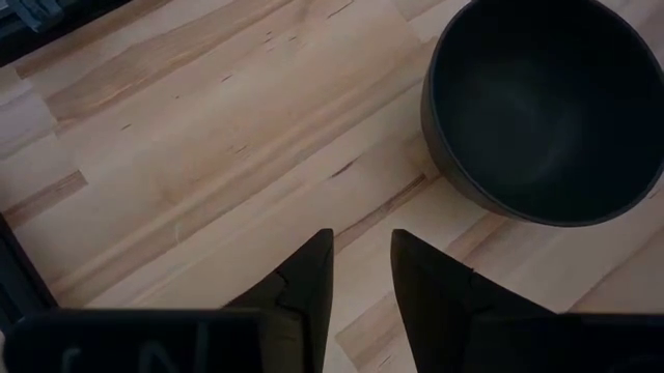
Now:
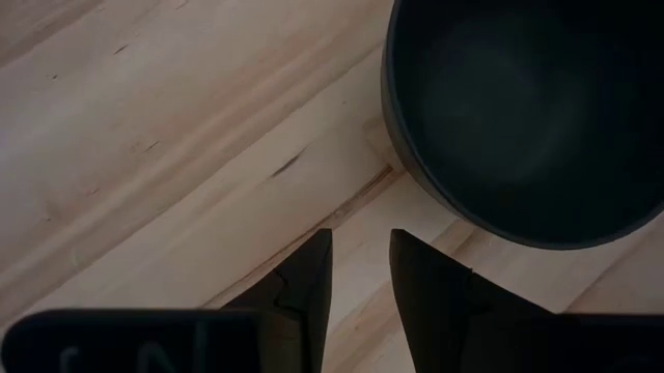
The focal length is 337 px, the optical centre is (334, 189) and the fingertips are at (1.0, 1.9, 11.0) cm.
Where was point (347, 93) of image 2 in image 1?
[391, 117]
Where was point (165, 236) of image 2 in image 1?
[246, 218]
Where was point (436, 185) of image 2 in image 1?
[472, 182]
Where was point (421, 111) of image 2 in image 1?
[451, 131]
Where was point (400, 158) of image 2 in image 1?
[437, 163]
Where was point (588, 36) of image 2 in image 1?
[581, 79]
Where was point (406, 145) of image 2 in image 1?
[444, 149]
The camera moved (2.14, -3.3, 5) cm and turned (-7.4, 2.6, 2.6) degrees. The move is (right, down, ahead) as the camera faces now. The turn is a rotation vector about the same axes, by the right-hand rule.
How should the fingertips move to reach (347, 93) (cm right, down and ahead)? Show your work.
Same point in image 1: (391, 117)
Lens distortion: small
With the camera's turn undone = (391, 117) rotated by (7.4, -2.6, -2.6) degrees = (373, 68)
Disparity in x = 373 - 347 = 26 px
Pixels from centre = 373 - 334 = 39 px
Depth = (focal length * move right - pixels from centre * move ahead) / disparity = (337 * 2.14 - 39 * 5) / 26 = (721.18 - 195) / 26 = 526.18 / 26 = 20.2 cm
Right of the camera = (x - centre x) * depth / focal length = (347 - 334) * 20.2 / 337 = 0.8 cm
Down from the camera = (y - centre y) * depth / focal length = (93 - 189) * 20.2 / 337 = -5.8 cm
Offset = (right, down, depth) - fingertips = (0.8, -5.8, 20.2) - (1.0, 1.9, 11.0) = (-0.2, -7.7, 9.2) cm
Is that point where the fingertips would close? no
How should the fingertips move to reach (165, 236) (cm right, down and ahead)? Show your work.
Same point in image 1: (246, 218)
Lens distortion: small
With the camera's turn undone = (246, 218) rotated by (7.4, -2.6, -2.6) degrees = (230, 179)
Disparity in x = 230 - 165 = 65 px
Pixels from centre = 230 - 334 = -104 px
Depth = (focal length * move right - pixels from centre * move ahead) / disparity = (337 * 2.14 - (-104) * 5) / 65 = (721.18 - (-520)) / 65 = 1241.18 / 65 = 19.1 cm
Right of the camera = (x - centre x) * depth / focal length = (165 - 334) * 19.1 / 337 = -9.6 cm
Down from the camera = (y - centre y) * depth / focal length = (236 - 189) * 19.1 / 337 = 2.7 cm
Offset = (right, down, depth) - fingertips = (-9.6, 2.7, 19.1) - (1.0, 1.9, 11.0) = (-10.6, 0.8, 8.1) cm
Is that point where the fingertips would close? no
